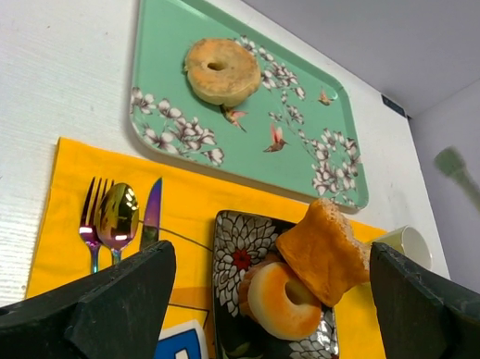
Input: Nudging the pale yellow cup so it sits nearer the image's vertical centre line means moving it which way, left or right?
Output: left
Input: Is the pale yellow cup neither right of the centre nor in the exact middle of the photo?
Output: no
